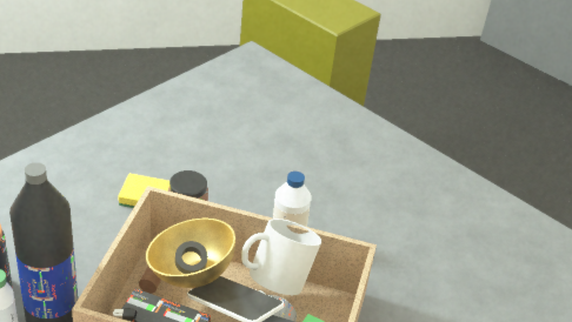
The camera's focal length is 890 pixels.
Can you tell me whether point column 39, row 168 or point column 224, row 116 is closer to the camera? Tell me briefly.
=> Closer: point column 39, row 168
The bottle at pixel column 0, row 307 — depth? Report lengths in feet. Tell me briefly.
=> Approximately 4ft.
Which has the lower depth value, point column 57, row 154 or the phone at pixel column 237, row 300? Tell me briefly.
=> It's the phone at pixel column 237, row 300.
